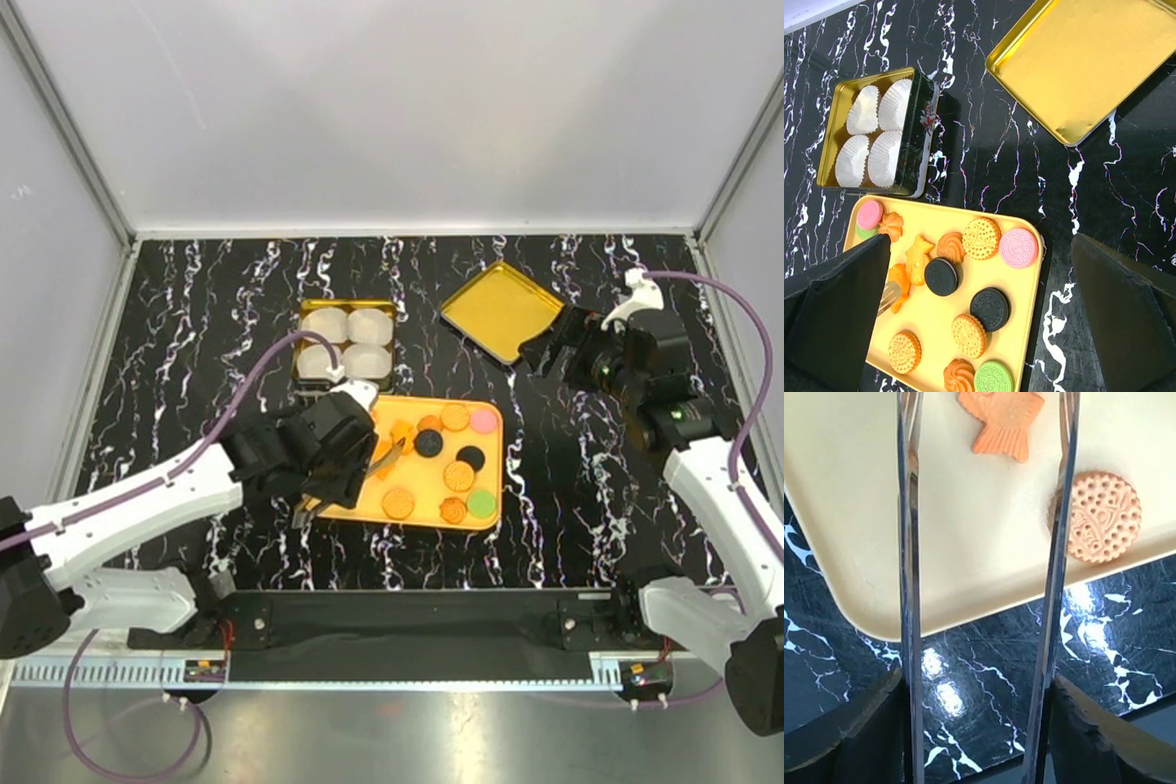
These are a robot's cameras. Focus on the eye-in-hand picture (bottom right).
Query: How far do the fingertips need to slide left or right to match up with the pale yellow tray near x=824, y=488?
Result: left 8.3 centimeters
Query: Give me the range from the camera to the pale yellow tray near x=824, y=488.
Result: about 23.2 centimeters
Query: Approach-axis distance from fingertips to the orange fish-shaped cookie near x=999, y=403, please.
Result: about 13.9 centimeters
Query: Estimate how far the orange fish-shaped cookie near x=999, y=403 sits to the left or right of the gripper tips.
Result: right 0.9 centimeters
